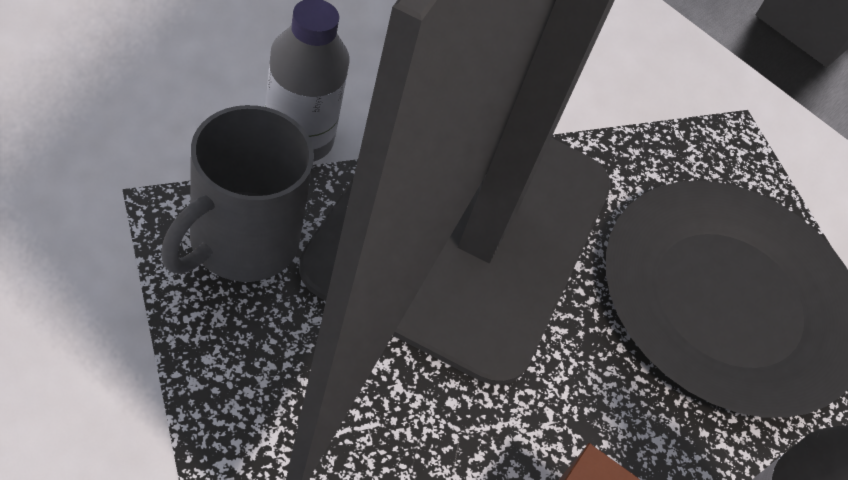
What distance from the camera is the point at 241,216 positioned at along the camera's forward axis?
1.997ft

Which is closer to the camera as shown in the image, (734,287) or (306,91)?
(306,91)

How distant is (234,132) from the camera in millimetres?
649

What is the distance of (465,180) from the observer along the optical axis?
54.2cm

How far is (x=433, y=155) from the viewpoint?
376 mm

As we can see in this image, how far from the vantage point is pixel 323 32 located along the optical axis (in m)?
0.646

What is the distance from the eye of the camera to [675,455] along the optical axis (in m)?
0.659

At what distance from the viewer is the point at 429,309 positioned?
67.3cm

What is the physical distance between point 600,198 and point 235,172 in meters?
0.271

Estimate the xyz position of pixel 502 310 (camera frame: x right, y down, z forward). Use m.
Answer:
(0.053, 0.048, 0.684)

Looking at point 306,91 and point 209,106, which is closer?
point 306,91

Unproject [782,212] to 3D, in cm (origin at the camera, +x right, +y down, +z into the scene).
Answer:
(27.7, -2.1, 78.0)

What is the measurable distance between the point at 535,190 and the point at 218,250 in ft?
0.797

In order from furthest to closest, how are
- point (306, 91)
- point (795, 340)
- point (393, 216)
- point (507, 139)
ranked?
point (795, 340) → point (306, 91) → point (507, 139) → point (393, 216)

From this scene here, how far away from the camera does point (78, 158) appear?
0.700 metres

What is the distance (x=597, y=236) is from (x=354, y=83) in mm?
223

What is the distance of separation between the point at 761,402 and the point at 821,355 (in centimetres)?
7.1
